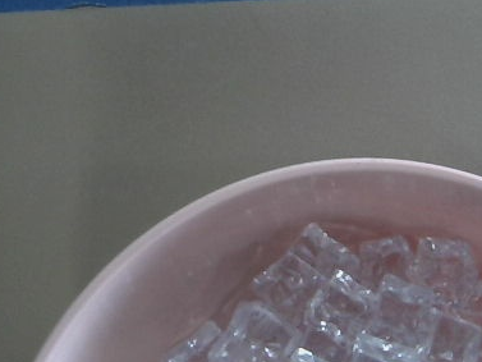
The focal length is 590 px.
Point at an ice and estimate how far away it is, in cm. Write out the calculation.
Pixel: (385, 256)
Endpoints: (361, 266), (411, 257)
Size in the image = √((411 − 361)² + (266 − 257)²) = 51 px
True size ≈ 1.9 cm
Depth = focal length × true size ÷ size in the image = 590 × 1.9 ÷ 51 = 22.0 cm
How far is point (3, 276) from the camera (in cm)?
26.4
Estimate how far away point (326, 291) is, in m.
0.216
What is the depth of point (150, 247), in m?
0.167
